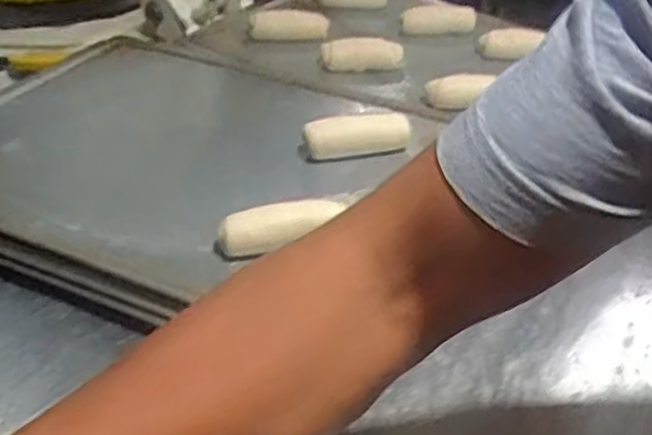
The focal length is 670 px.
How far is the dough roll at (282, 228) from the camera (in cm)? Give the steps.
Opposite edges: (217, 240), (347, 207)
True size ≈ 10.2 cm
Size in pixels = √((347 − 217)² + (240 − 207)²) = 134 px
Depth = focal length × true size / size in pixels = 670 × 10.2 / 134 = 51.0 cm
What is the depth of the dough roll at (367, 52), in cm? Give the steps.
Opposite edges: (320, 54), (403, 54)
True size ≈ 10.1 cm
Size in pixels = 403 − 320 = 83 px
Depth = focal length × true size / size in pixels = 670 × 10.1 / 83 = 81.5 cm
